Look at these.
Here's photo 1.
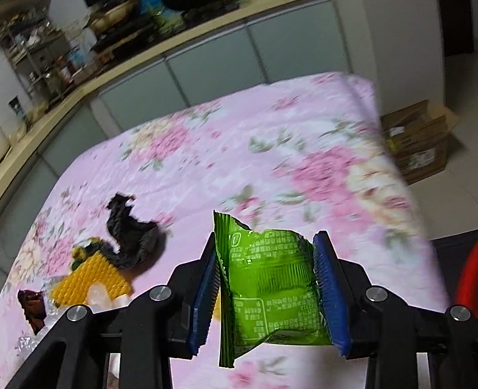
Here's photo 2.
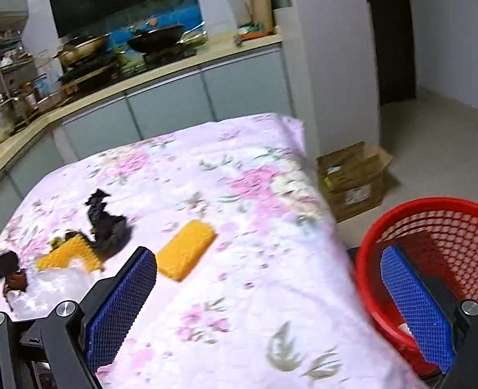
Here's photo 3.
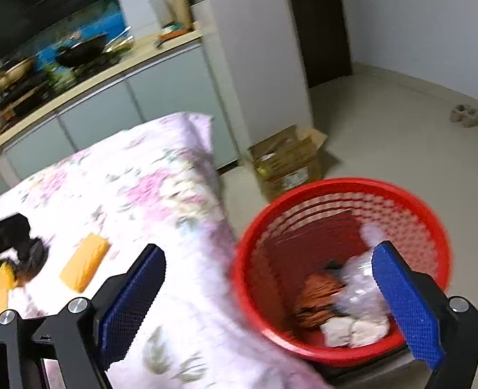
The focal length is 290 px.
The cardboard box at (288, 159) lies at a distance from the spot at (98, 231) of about 0.91 meters.
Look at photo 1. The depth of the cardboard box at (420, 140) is 0.89 meters.
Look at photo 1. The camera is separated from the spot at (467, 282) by 0.16 meters.
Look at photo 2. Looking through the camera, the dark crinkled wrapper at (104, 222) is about 0.35 meters away.
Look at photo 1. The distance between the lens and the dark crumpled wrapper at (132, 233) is 0.29 meters.
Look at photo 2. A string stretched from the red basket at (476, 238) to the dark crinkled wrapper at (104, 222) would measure 0.49 meters.
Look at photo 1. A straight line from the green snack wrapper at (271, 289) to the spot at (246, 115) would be 0.39 meters long.
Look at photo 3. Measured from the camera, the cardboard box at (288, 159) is 1.16 meters away.
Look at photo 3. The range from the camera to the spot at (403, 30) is 1.54 meters.
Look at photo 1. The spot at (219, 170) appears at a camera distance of 0.37 meters.
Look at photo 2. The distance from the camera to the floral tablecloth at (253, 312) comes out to 0.24 meters.
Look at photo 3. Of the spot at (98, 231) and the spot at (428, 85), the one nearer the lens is the spot at (98, 231).
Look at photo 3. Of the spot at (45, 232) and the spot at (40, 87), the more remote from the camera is the spot at (40, 87).
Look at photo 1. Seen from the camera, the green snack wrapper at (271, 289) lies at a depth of 0.10 meters.
